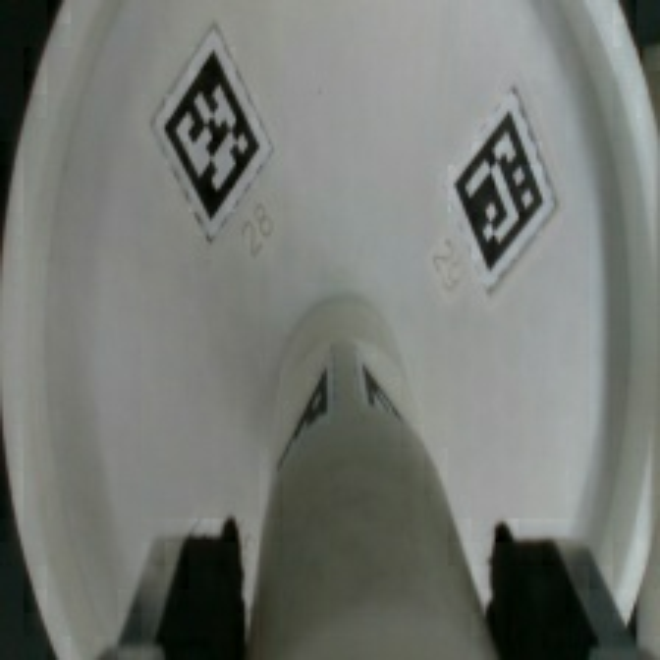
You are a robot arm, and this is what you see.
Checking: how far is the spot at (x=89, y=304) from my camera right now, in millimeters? 149
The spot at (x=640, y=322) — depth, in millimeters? 149
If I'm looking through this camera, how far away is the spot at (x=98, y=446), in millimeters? 156
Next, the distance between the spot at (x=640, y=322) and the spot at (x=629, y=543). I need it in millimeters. 41
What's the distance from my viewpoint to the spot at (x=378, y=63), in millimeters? 141
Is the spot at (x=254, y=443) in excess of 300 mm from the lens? No.
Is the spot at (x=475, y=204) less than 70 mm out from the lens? No.
